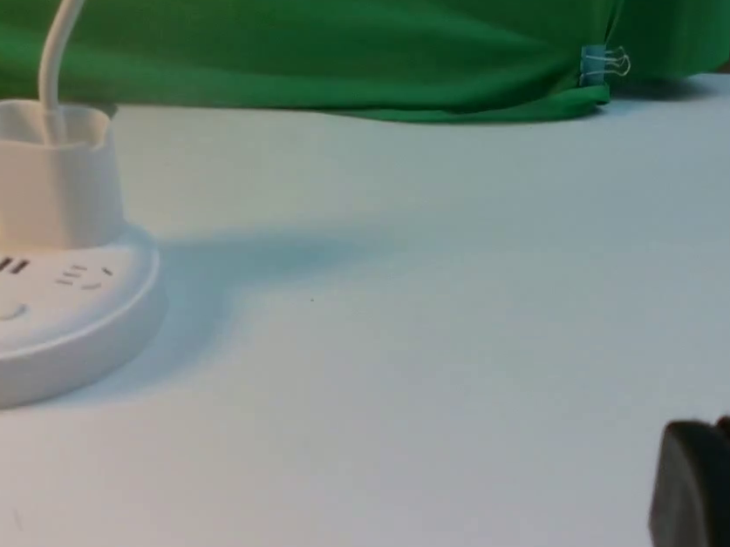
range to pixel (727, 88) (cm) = 70
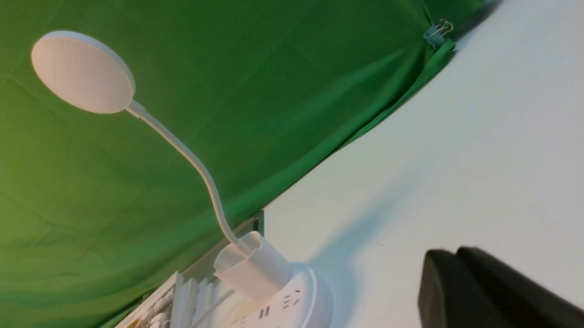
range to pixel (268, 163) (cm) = 66
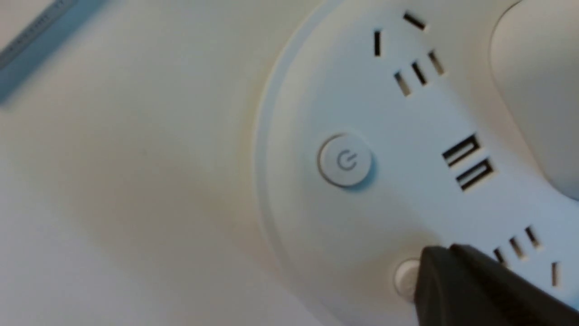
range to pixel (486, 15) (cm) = 12
